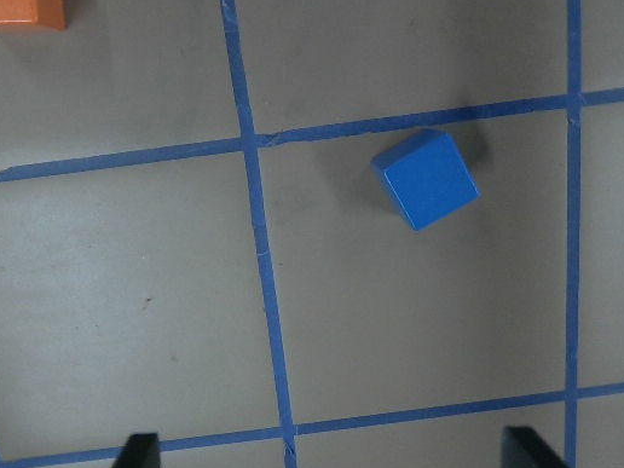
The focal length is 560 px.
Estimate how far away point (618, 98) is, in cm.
40.6
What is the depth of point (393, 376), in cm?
45.8
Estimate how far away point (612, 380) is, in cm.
46.4
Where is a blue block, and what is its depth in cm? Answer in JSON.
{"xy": [425, 179], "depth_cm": 36.5}
